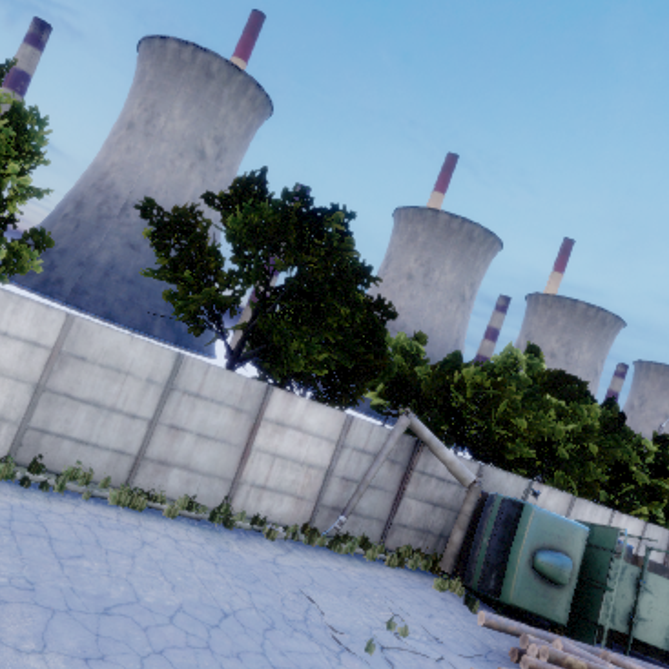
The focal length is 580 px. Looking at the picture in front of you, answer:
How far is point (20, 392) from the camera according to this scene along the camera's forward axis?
1301 centimetres

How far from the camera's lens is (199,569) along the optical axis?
1192 centimetres

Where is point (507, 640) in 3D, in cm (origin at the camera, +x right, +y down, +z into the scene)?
(435, 783, 1573)

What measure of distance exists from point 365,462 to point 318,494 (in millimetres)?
1838

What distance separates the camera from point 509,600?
16749mm

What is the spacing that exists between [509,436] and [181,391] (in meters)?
14.1

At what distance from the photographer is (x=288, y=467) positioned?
677 inches

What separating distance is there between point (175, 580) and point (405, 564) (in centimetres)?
982

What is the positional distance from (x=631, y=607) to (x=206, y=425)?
14.3 m

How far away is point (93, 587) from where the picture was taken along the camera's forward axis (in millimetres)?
9461

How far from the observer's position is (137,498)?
535 inches

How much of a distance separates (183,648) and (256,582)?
370 cm

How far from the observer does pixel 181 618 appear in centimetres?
971

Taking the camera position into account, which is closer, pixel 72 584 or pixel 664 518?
pixel 72 584

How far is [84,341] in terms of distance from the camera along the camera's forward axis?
13589 millimetres

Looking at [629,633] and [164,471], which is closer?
[164,471]

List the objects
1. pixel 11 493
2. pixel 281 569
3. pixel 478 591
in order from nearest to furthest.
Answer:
pixel 11 493, pixel 281 569, pixel 478 591

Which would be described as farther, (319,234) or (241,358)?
(241,358)

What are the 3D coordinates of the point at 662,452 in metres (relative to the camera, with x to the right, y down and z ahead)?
(16.52, 5.96, 31.41)

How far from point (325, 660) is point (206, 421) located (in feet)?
23.0

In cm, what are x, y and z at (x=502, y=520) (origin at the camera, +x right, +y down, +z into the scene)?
(491, 553, 1818)

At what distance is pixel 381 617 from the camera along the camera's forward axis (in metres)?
13.6

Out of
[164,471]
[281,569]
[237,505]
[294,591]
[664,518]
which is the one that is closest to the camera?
[294,591]
